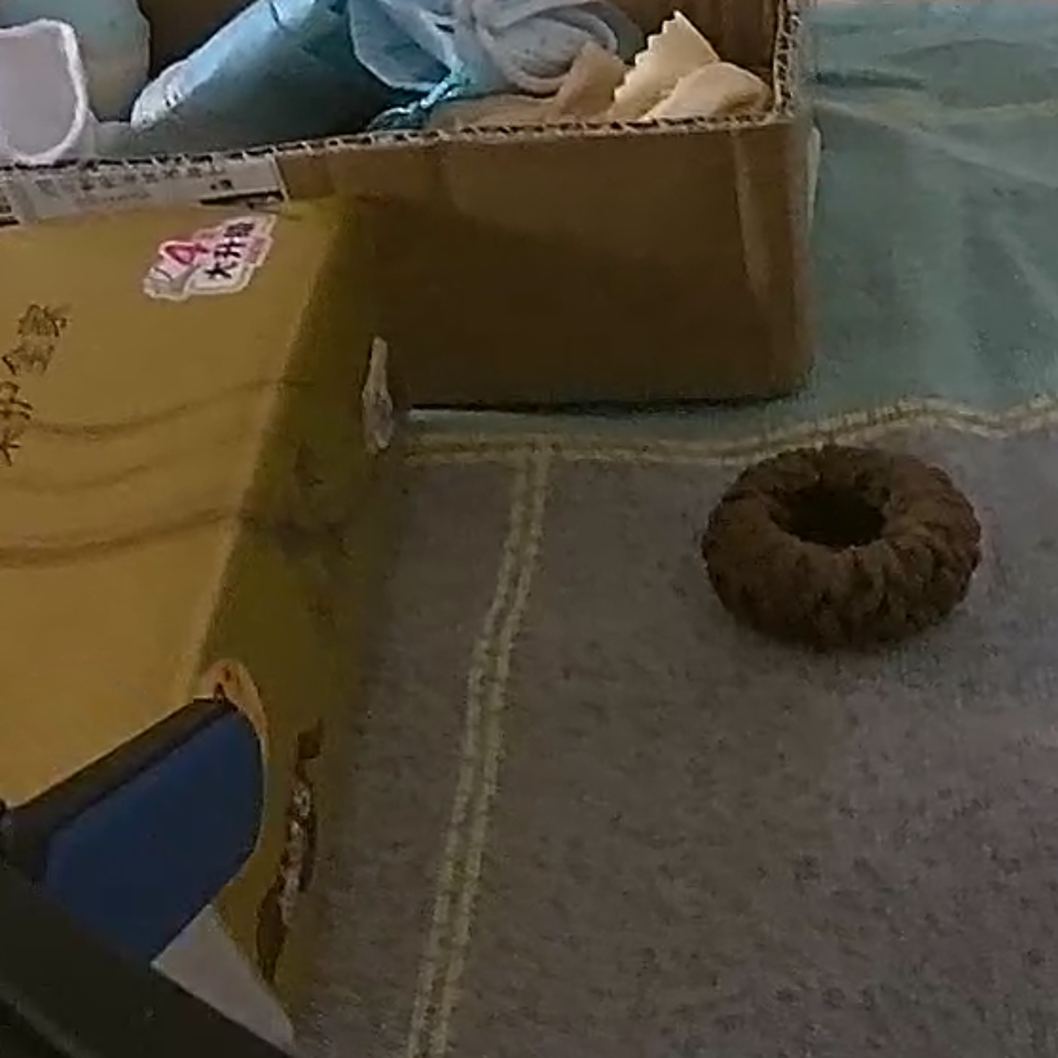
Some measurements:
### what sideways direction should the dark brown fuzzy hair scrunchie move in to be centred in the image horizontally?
left

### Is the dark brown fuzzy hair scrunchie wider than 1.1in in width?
Yep

